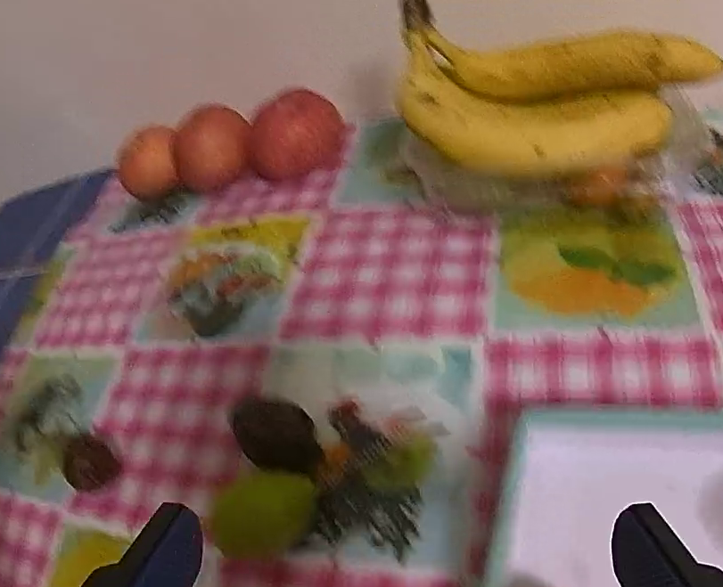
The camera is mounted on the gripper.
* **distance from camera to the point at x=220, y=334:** 34.1 cm.
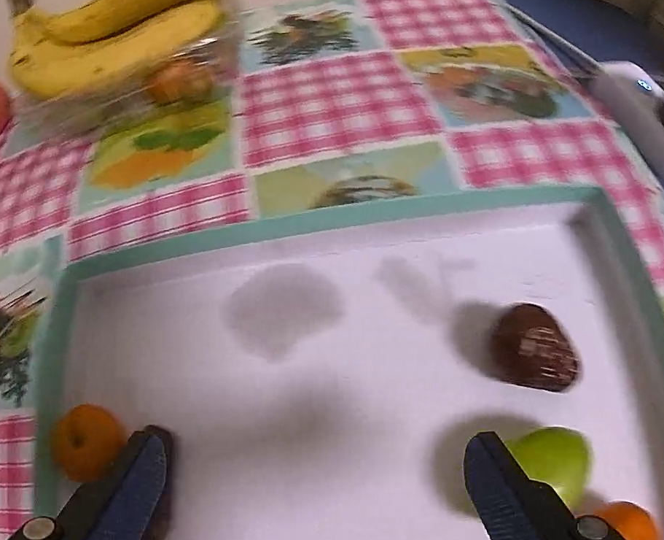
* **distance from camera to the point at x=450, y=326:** 20.1 cm.
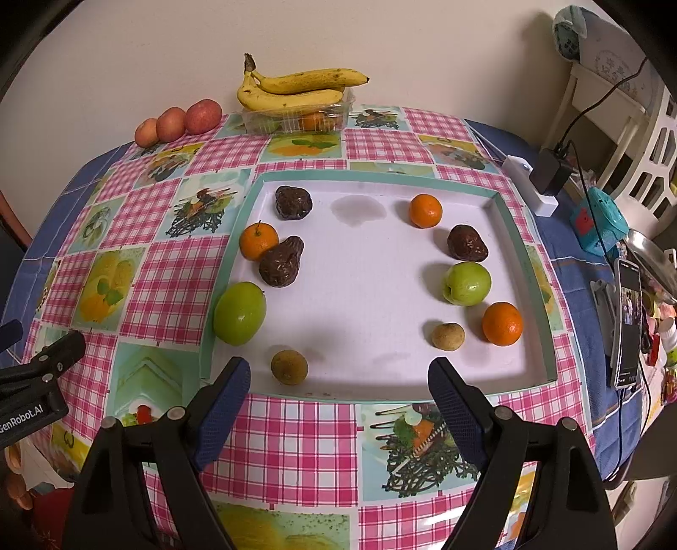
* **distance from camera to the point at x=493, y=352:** 19.5 cm.
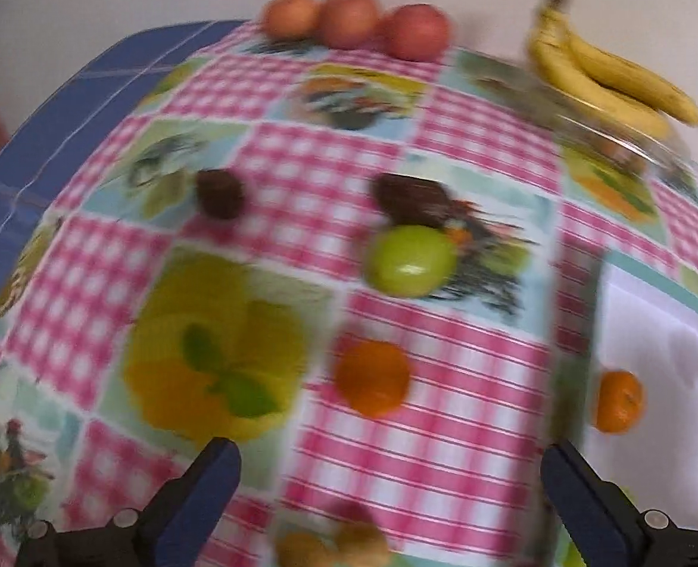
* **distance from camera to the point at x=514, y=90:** 33.3 cm.
